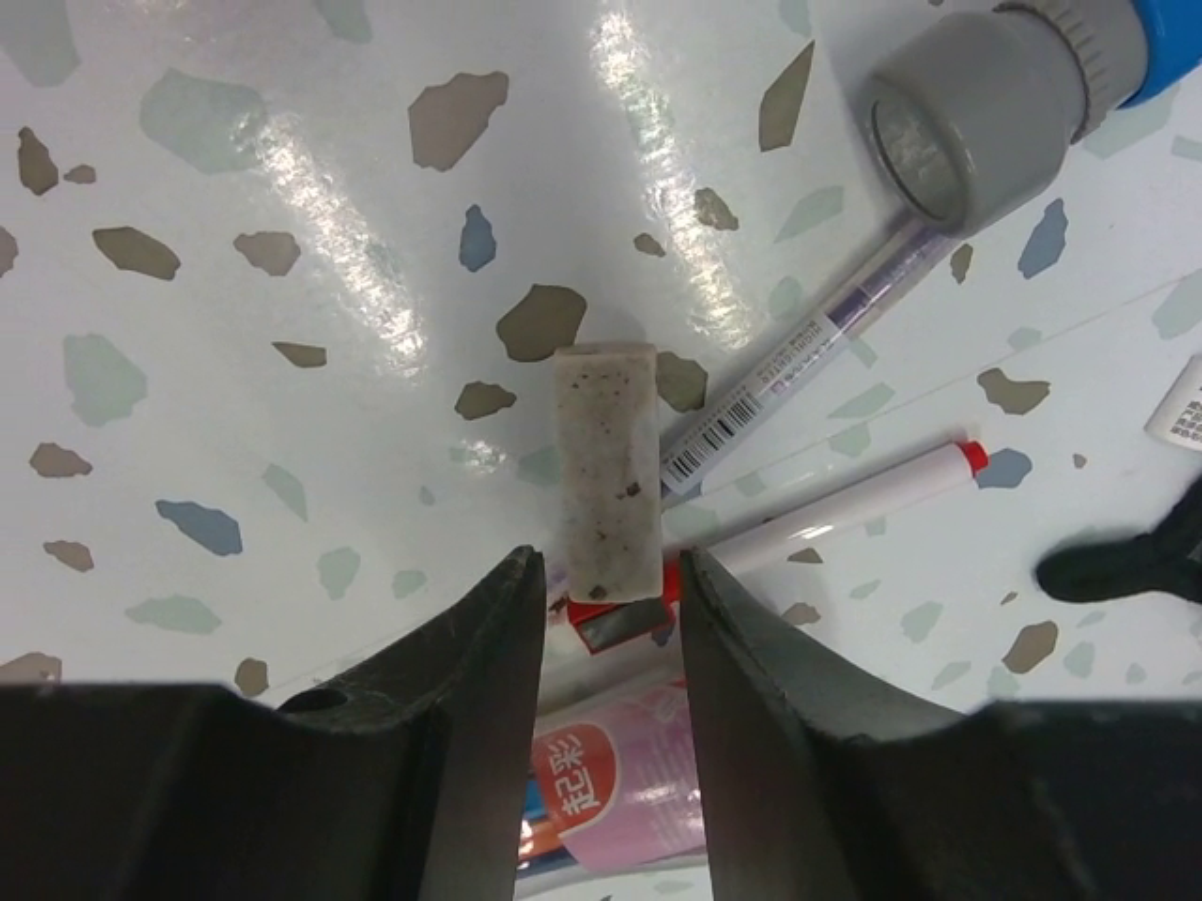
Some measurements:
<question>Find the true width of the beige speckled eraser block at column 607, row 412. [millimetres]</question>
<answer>19 mm.</answer>
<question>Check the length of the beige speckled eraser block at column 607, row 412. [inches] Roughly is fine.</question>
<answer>2 in.</answer>
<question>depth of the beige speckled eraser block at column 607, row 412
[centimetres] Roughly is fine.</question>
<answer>14 cm.</answer>
